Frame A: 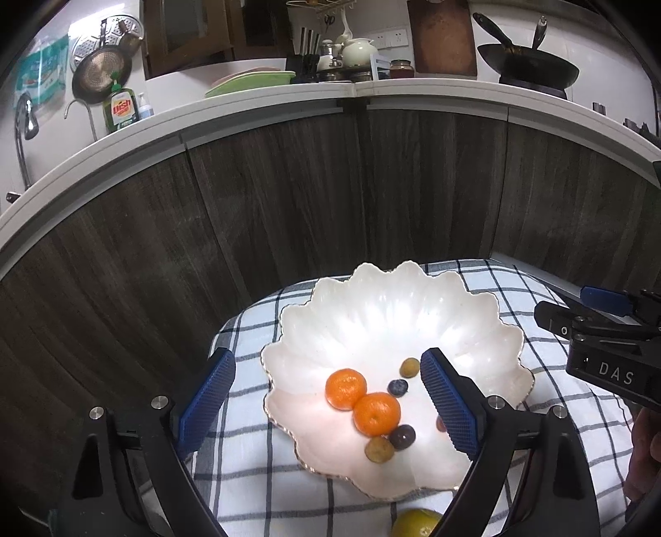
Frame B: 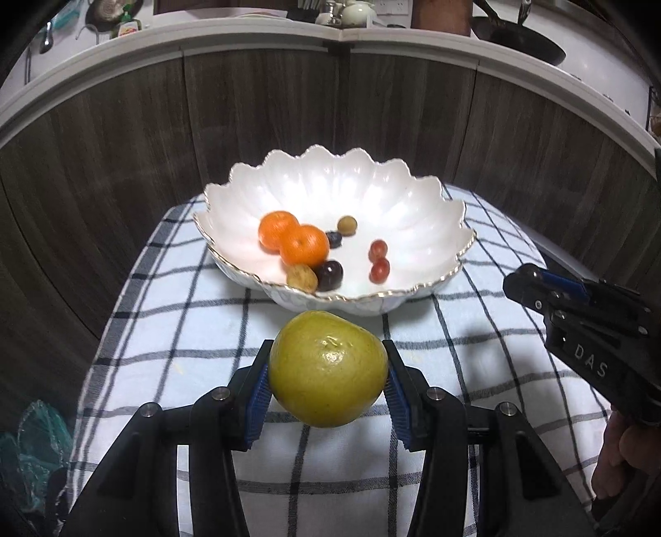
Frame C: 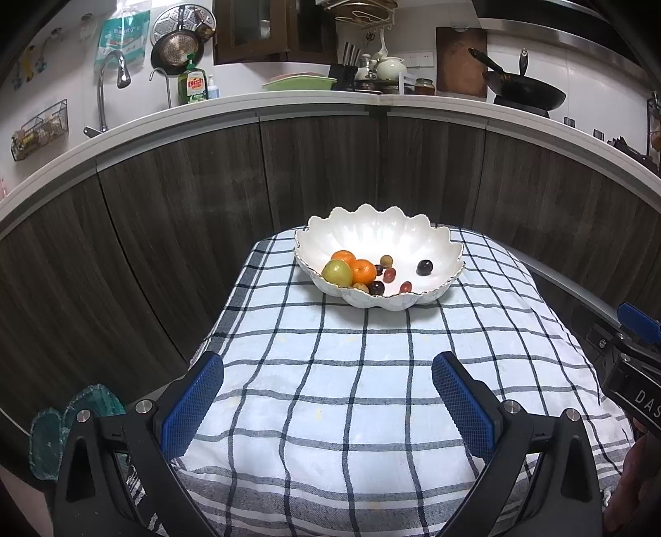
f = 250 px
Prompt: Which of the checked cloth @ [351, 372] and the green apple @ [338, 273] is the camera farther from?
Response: The green apple, by depth.

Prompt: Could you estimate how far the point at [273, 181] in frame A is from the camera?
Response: Roughly 47.4 cm.

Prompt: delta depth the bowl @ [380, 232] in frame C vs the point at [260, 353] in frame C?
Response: 19.8 cm, approximately.

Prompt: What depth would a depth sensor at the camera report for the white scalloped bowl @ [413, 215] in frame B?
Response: Close to 30.6 cm.

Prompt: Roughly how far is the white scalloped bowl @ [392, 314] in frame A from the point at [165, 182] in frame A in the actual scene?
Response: Roughly 39.7 cm in a straight line.

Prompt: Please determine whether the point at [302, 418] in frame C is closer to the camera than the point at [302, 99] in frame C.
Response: Yep

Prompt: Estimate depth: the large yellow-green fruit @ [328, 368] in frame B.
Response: The camera is 8.0 cm from the large yellow-green fruit @ [328, 368] in frame B.

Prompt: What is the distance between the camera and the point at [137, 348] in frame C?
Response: It's roughly 53.6 cm from the lens.

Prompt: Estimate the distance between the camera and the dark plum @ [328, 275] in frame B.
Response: Roughly 21.7 cm.

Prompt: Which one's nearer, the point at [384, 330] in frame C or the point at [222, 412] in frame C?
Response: It's the point at [222, 412] in frame C.

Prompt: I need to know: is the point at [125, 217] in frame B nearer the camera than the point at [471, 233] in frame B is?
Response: Nope

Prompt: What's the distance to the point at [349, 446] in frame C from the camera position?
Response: Somewhere near 20.8 cm.

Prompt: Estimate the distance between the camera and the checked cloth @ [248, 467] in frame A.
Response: It's roughly 20.5 cm from the lens.

